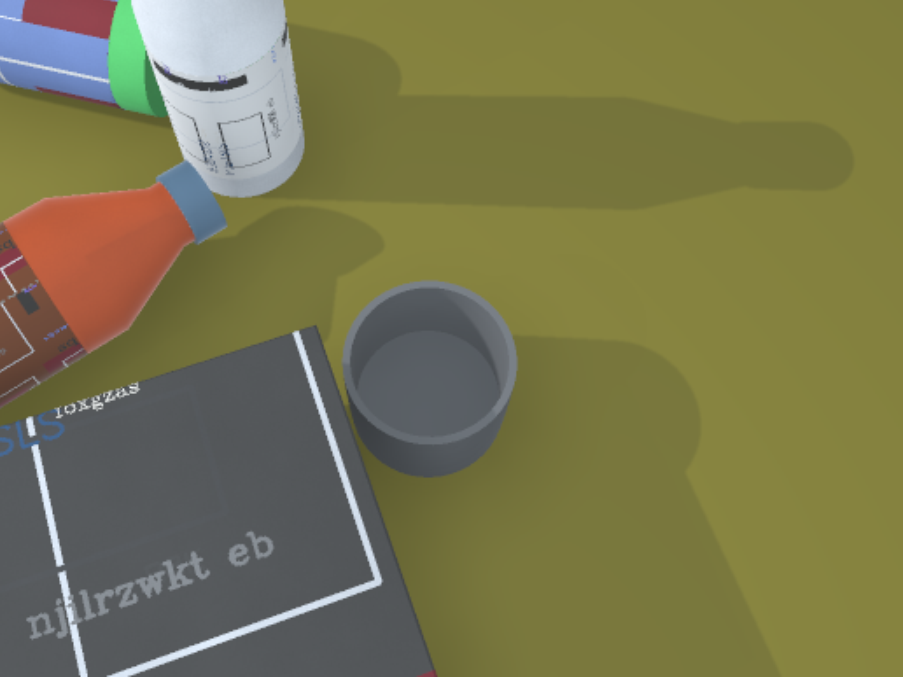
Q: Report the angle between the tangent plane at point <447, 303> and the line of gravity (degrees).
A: 1
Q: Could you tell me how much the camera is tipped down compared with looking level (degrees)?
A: 68
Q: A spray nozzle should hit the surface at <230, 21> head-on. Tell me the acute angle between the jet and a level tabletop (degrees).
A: 24
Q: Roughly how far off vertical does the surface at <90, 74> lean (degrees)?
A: 19
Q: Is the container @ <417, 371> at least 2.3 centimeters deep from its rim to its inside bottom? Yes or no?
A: yes
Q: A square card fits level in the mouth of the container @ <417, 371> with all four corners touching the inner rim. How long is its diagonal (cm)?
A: 5.5
